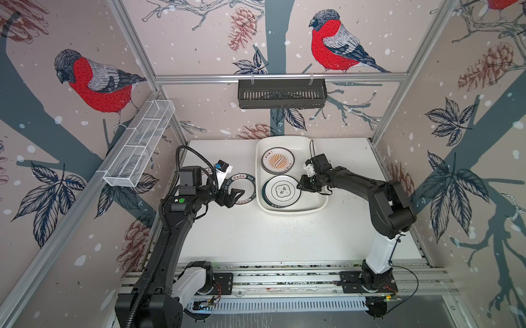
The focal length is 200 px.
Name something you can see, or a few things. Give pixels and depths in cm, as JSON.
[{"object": "large orange sunburst plate", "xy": [275, 161], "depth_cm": 110.5}, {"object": "aluminium front rail", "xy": [291, 276], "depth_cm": 77.9}]
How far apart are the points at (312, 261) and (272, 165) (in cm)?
49.4
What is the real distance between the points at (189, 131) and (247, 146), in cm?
36.8
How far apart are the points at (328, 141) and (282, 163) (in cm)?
36.2
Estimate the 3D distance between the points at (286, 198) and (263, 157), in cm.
27.6
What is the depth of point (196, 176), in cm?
60.6
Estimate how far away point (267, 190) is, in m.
0.989
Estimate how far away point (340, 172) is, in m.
0.706
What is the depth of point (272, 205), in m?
0.936
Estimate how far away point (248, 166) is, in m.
1.110
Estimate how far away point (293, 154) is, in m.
1.133
